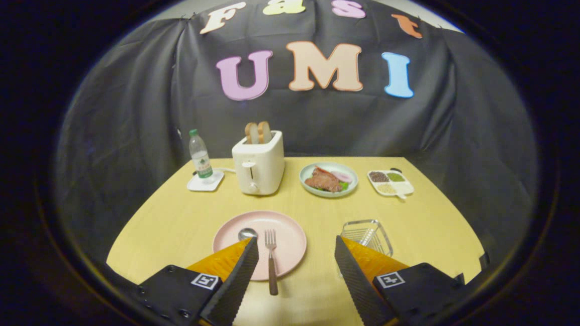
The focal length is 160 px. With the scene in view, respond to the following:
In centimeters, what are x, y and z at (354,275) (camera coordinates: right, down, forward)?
(4.1, 8.2, 7.6)

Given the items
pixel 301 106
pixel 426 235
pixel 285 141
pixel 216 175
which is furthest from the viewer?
pixel 285 141

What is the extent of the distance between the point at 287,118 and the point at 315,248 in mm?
676

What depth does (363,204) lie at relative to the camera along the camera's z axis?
44.7 centimetres

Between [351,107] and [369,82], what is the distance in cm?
18.7

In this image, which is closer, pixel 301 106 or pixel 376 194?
pixel 376 194

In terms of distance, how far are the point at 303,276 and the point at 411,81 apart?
1.047m

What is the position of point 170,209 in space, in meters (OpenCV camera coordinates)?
(-0.426, 0.173, 0.446)

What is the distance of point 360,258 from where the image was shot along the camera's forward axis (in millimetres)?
91

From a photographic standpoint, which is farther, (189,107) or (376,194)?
(189,107)

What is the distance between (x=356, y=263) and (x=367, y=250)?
0.026 metres

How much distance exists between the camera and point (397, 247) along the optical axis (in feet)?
0.907

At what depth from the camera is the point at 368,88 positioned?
2.202 ft

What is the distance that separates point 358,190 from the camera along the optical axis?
0.512 meters

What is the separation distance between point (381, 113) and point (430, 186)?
0.471 metres

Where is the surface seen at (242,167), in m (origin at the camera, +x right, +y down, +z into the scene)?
(-0.139, 0.014, 0.469)

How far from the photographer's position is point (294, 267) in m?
0.270

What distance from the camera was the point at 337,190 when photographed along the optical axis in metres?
0.472

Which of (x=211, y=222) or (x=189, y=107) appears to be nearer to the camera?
(x=211, y=222)

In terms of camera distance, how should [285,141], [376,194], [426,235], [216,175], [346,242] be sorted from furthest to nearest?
[285,141] → [216,175] → [376,194] → [426,235] → [346,242]

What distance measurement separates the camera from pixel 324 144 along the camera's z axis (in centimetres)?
83.0

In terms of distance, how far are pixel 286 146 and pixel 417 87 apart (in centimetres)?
83.6

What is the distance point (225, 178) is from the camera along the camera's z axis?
2.083ft
